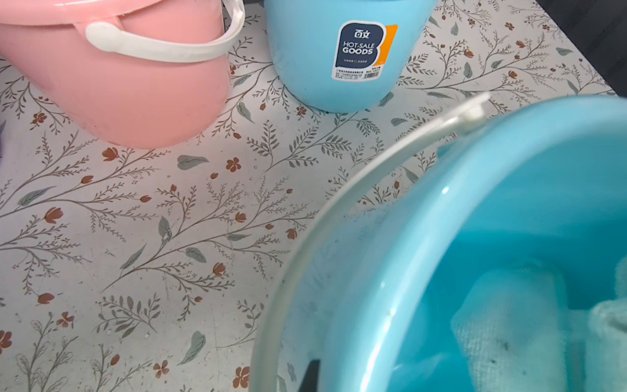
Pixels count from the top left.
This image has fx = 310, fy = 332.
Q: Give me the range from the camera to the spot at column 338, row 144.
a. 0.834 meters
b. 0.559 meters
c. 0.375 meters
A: c. 0.375 meters
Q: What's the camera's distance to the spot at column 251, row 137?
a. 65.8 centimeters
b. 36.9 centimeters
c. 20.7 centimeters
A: b. 36.9 centimeters
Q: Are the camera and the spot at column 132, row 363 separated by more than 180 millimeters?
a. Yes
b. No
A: a. Yes
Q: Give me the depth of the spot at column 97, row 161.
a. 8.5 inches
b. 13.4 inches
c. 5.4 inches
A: b. 13.4 inches
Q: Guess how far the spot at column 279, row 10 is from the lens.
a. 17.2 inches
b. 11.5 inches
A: b. 11.5 inches
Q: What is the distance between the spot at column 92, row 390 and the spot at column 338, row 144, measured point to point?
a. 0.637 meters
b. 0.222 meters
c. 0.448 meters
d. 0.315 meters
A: d. 0.315 meters
